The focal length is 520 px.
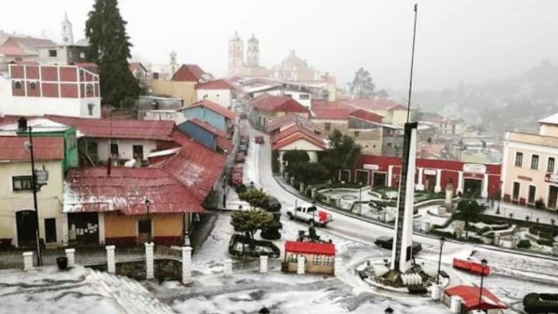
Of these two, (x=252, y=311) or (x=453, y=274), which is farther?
(x=453, y=274)

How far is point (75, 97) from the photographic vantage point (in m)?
43.2

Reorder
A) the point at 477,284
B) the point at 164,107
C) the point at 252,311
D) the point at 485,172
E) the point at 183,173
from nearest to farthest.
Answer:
the point at 252,311
the point at 477,284
the point at 183,173
the point at 485,172
the point at 164,107

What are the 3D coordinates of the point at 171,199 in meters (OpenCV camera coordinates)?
(-5.37, 2.13, 25.78)

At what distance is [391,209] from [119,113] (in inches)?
1056

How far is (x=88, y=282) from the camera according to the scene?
20.1m

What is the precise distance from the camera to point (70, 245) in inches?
962

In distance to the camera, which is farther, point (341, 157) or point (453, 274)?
point (341, 157)

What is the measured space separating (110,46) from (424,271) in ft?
129

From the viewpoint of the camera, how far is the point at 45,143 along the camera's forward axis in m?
25.0

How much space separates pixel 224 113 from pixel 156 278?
32.1 metres

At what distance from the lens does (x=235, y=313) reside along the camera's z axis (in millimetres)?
19125

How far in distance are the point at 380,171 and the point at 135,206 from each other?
2701cm

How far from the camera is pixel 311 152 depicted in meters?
47.1

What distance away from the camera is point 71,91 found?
142 ft

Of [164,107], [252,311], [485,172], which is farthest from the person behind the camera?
[164,107]

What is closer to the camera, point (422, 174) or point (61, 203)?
point (61, 203)

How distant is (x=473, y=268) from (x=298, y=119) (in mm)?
34571

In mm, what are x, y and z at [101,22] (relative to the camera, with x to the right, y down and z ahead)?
(-17802, -13491, 51688)

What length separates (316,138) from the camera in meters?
48.5

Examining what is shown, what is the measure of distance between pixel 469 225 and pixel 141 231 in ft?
69.4

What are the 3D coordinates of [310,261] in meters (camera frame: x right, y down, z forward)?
(1.46, 4.88, 24.09)

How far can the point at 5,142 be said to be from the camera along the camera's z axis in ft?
80.7
